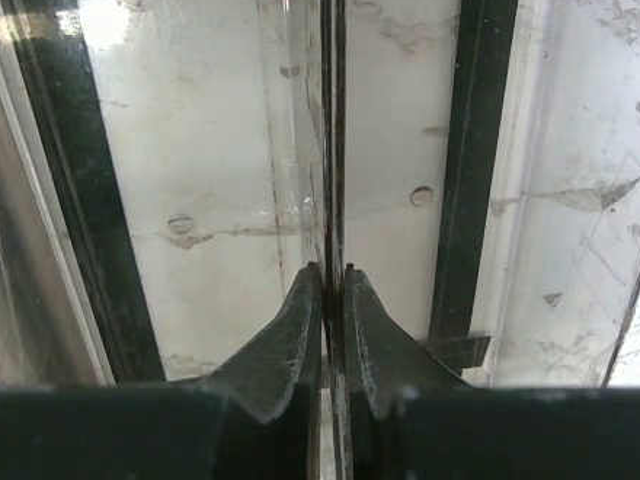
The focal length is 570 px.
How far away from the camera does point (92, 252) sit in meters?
0.181

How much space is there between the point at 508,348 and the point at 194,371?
0.132 m

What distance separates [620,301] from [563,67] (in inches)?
4.75

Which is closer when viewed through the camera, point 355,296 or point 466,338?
point 355,296

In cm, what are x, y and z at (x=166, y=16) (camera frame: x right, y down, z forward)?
(-4.0, -5.8, 14.6)

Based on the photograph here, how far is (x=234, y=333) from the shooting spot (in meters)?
0.211

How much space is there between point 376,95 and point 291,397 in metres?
0.118

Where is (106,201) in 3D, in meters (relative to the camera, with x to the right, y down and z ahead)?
(-0.064, -0.012, 0.172)

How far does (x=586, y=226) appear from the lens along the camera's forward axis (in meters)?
0.216

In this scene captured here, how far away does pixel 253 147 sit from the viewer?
0.561 feet

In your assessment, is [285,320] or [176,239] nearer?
[285,320]

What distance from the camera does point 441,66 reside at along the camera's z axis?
167mm

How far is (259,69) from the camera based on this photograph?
0.158 m

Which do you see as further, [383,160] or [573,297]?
[573,297]

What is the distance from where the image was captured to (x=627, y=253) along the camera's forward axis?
23.0 cm

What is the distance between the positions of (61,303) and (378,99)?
0.121 meters

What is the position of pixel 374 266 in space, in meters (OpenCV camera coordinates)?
(0.020, 0.010, 0.207)

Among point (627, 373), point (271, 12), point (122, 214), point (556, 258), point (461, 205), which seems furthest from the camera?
point (627, 373)

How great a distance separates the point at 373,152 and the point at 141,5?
79 mm

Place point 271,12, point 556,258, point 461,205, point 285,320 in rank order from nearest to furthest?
point 285,320 < point 271,12 < point 461,205 < point 556,258

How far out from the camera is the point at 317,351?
0.314 ft

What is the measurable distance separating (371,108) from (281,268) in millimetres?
64

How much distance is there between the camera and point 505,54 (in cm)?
16.9
